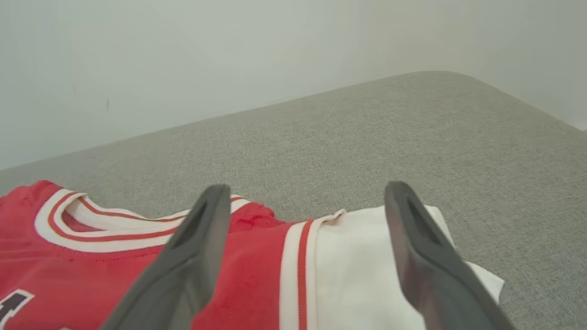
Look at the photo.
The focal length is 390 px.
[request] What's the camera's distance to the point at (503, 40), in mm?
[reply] ~670 mm
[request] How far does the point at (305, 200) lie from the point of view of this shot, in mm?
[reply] ~282 mm
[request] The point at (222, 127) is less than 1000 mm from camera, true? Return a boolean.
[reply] true
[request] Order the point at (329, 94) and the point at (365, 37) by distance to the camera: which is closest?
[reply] the point at (329, 94)
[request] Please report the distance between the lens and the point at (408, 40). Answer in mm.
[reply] ~642 mm
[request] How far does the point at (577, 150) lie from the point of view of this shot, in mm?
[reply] ~293 mm
